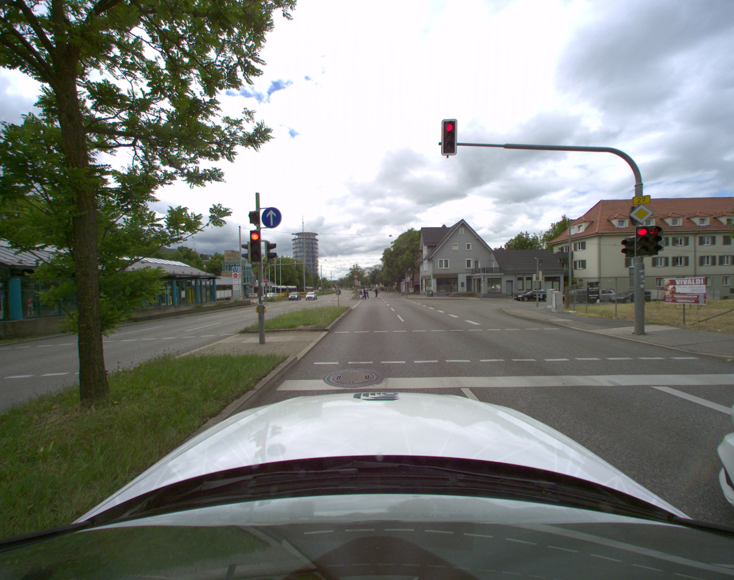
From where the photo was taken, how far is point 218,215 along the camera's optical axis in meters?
3.70

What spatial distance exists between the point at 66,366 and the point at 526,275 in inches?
1748

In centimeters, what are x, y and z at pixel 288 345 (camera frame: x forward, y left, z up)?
(740, 226, -152)

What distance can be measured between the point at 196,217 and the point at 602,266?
1975 inches

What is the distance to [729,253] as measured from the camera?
39588 mm

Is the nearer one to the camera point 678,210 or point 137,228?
point 137,228

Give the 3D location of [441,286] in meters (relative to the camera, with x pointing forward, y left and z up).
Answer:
(44.16, -11.07, 0.31)

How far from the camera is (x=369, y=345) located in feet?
25.0

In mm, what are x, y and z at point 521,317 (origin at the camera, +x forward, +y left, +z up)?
(13875, -7536, -1430)

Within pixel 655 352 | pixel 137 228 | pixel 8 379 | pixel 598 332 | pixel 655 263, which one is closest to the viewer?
pixel 137 228

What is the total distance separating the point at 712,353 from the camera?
19.7 ft

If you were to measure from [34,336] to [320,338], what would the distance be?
1309cm

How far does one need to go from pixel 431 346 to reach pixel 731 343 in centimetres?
719

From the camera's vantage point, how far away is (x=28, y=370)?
238 inches

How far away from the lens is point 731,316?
32.8 feet

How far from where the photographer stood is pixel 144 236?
386 centimetres

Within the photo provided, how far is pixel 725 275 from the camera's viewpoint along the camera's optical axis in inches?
1569

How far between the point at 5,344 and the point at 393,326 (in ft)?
48.4

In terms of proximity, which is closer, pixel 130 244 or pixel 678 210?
pixel 130 244

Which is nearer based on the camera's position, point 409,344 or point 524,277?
point 409,344

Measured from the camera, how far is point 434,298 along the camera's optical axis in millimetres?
37358

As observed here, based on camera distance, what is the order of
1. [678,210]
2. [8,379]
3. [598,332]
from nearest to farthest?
1. [8,379]
2. [598,332]
3. [678,210]

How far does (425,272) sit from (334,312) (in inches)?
1437
